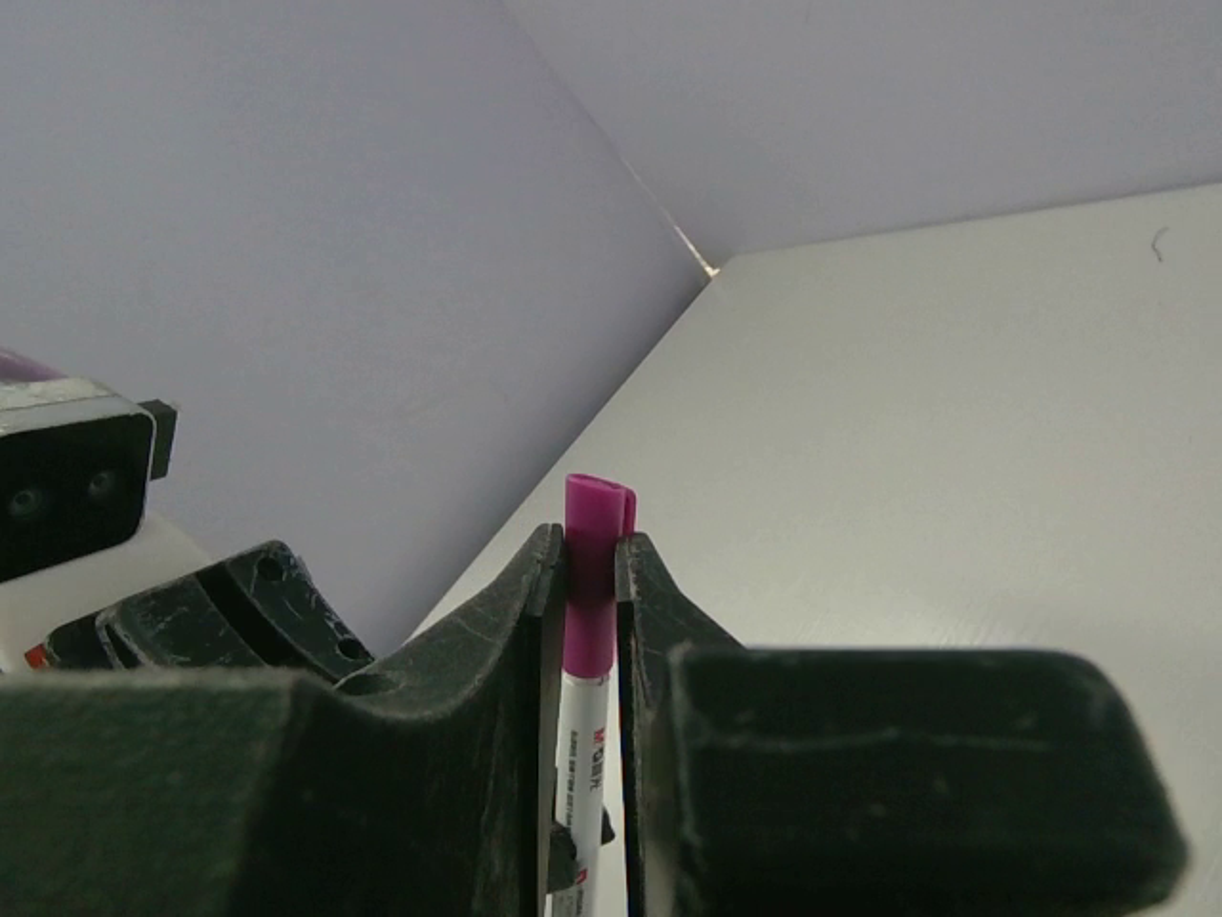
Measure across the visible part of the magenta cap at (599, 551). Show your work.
Physical size ≈ 4.1 cm
Edges: (598, 677), (600, 480)
Size in the image = sqrt((600 - 598)^2 + (677 - 480)^2) = 197 px
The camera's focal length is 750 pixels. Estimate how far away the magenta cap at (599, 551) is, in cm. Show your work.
Distance = focal length * physical size / size in the image = 750 * 4.1 / 197 = 15.6 cm
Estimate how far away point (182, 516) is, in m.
0.68
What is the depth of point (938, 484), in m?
0.46
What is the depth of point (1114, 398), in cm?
41.7
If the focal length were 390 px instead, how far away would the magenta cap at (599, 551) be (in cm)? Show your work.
Distance = focal length * physical size / size in the image = 390 * 4.1 / 197 = 8.1 cm
